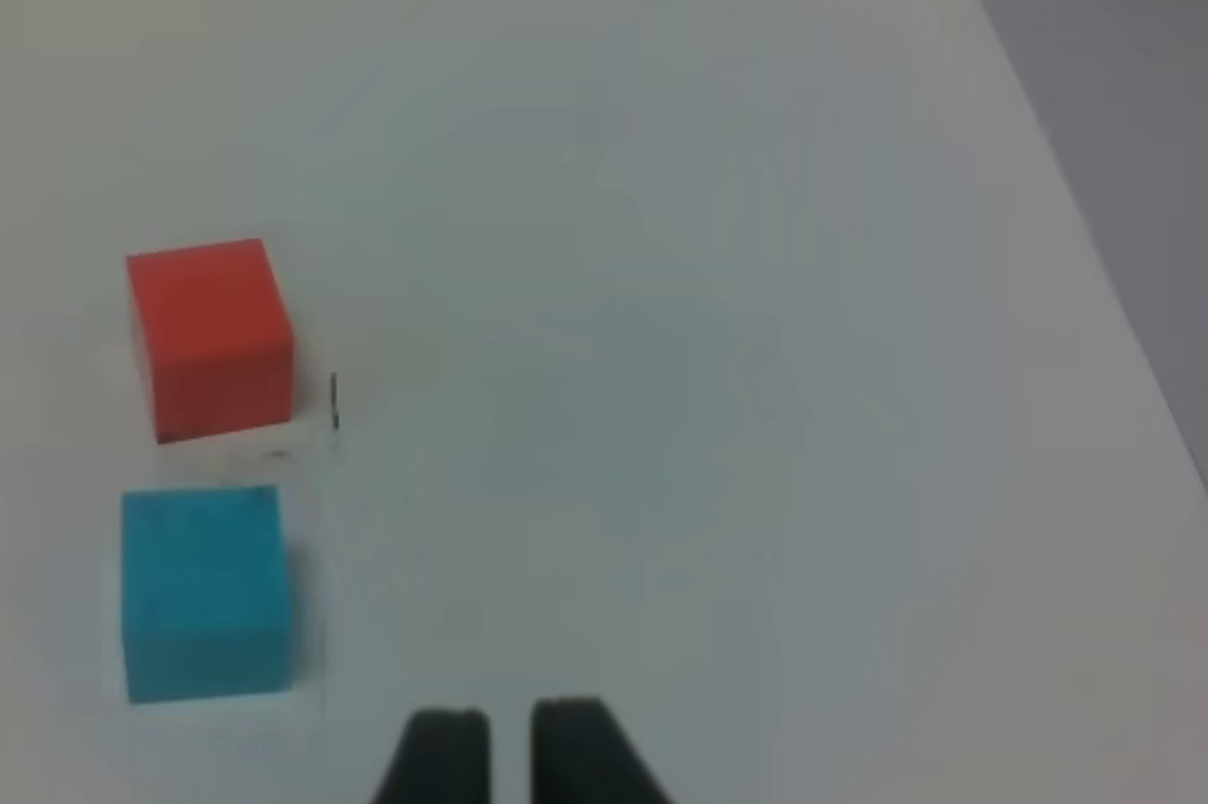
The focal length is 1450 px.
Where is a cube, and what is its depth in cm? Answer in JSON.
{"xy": [208, 614], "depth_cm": 35.6}
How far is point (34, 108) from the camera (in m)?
0.51
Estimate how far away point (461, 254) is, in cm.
49.1
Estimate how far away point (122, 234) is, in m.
0.47
